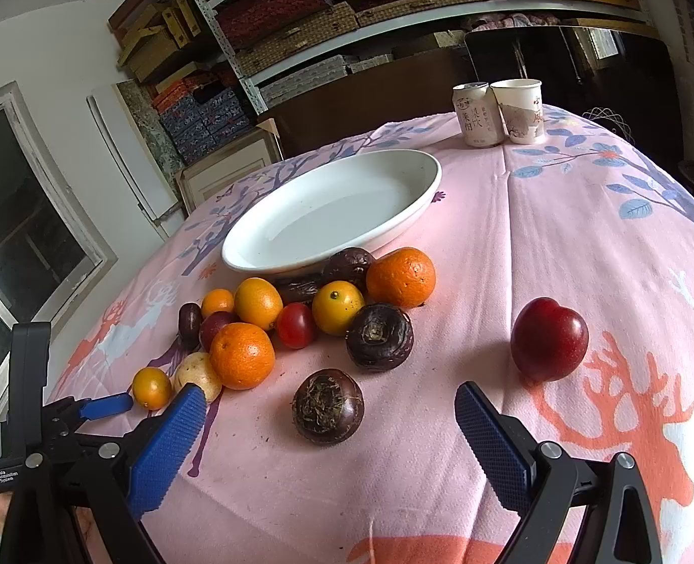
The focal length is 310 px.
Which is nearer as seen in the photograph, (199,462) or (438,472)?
(438,472)

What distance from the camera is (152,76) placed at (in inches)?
45.48

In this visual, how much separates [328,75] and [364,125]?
27.5 centimetres

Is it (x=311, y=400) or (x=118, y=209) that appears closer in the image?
(x=311, y=400)

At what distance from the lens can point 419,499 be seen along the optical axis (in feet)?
0.355

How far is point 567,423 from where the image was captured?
0.106 metres

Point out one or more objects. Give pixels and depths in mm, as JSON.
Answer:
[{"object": "red plum", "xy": [549, 340], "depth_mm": 114}, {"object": "dark rough fruit", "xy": [327, 407], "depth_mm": 145}, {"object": "can", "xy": [475, 114], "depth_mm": 348}, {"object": "paper cup", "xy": [520, 111], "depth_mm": 306}]

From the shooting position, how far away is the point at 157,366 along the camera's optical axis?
268 mm

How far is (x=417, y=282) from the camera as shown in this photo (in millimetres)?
184

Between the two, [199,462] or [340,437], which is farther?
[199,462]

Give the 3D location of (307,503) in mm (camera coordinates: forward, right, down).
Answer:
(122, -18, 108)

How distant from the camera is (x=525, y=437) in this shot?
7.0 centimetres

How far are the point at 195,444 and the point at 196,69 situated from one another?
1.774 metres

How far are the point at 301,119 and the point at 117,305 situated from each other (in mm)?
1062

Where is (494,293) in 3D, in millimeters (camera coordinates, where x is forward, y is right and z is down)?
(185, 95, 6)

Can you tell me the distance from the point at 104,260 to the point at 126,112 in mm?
785

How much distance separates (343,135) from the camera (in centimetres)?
117.6

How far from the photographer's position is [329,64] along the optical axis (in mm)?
1051
